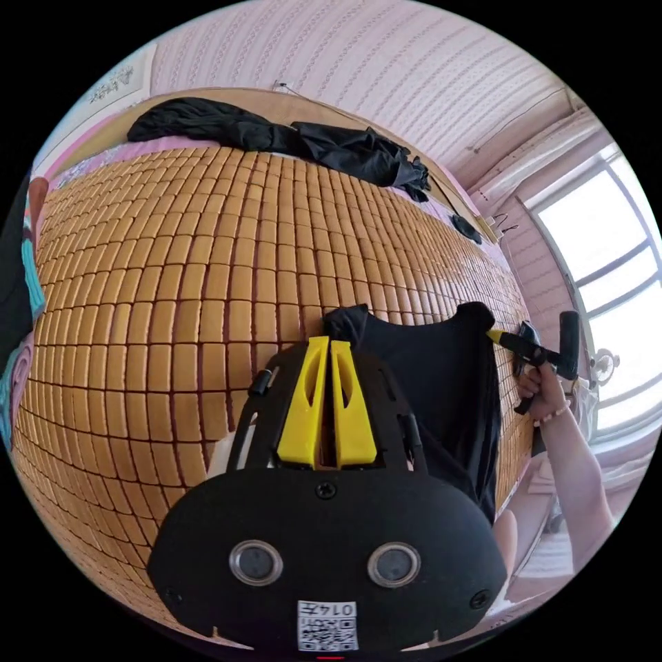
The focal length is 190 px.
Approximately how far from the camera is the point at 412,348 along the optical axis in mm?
255

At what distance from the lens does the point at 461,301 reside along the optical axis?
0.38m

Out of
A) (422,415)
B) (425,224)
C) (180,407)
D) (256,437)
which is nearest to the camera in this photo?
(256,437)

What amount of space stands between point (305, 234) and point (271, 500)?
269 millimetres

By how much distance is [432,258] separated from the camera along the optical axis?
0.37 m

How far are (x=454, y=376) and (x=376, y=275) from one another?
0.669 feet

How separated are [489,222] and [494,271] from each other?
1.723ft

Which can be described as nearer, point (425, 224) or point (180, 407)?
point (180, 407)

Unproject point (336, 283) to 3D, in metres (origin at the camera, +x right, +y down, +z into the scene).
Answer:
(0.003, -0.067, 0.235)

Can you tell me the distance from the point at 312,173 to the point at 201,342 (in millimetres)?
358

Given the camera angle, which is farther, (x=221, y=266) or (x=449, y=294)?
(x=449, y=294)

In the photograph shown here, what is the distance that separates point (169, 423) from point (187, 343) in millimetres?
72

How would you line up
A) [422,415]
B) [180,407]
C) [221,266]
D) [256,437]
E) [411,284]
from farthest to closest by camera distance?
[411,284]
[422,415]
[221,266]
[180,407]
[256,437]

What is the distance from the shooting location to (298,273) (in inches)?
8.49

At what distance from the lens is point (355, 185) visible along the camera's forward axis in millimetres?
336

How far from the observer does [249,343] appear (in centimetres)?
17.0

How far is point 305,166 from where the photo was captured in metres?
0.29

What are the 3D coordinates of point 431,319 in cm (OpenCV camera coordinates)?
(16.3, -3.0, 30.0)

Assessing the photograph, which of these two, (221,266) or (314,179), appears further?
(314,179)

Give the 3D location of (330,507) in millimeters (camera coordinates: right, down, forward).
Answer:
(-1, 46, 41)

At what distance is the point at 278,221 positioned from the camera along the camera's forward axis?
226 millimetres

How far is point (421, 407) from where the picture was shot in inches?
9.33

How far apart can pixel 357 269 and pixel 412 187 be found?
45.3 centimetres
